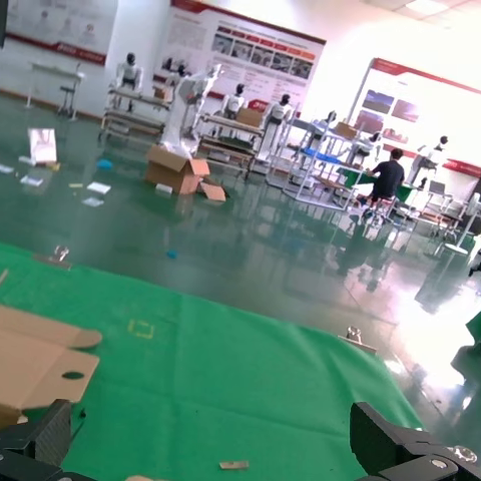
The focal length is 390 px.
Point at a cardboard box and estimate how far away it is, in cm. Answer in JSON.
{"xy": [170, 169], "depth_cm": 453.7}
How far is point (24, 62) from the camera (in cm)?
687.3
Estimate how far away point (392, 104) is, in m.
6.51
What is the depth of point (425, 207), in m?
6.87
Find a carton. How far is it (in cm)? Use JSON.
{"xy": [251, 117], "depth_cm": 698.7}
